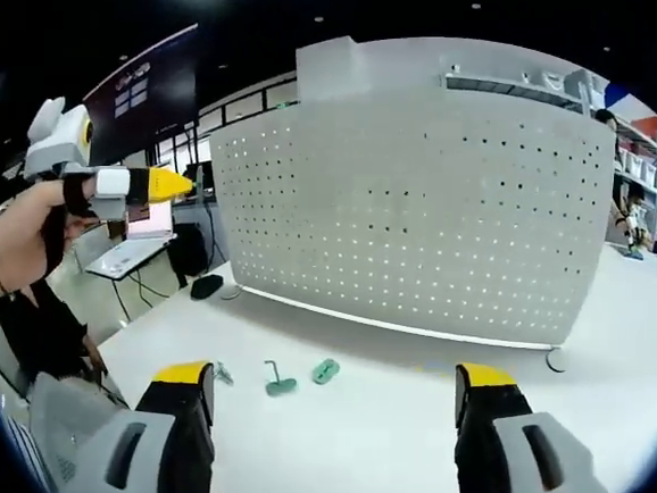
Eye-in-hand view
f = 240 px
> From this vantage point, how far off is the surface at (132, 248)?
It's about 61.8 cm away.
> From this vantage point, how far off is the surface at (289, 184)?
It's about 38.3 cm away.
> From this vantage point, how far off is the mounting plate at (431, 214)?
It's about 29.5 cm away.
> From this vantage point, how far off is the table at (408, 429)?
It's about 21.1 cm away.
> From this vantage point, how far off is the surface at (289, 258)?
It's about 44.2 cm away.
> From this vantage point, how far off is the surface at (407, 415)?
It's about 23.1 cm away.
